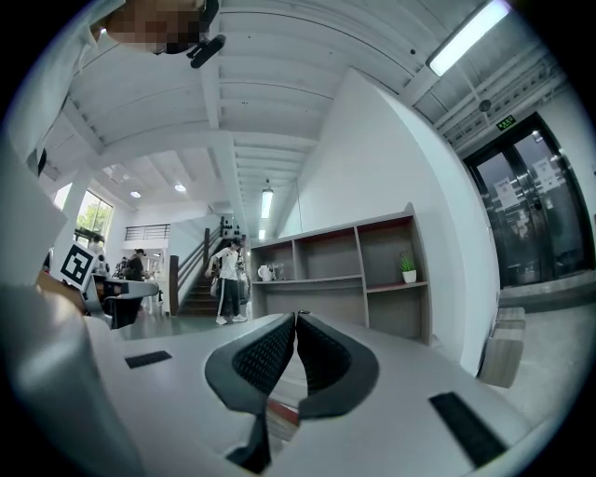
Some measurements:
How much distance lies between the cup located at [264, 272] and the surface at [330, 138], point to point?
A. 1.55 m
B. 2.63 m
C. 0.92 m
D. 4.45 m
A
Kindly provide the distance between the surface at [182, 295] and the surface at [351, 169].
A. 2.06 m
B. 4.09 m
B
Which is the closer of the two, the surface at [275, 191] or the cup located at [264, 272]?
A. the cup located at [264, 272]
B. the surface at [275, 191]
A
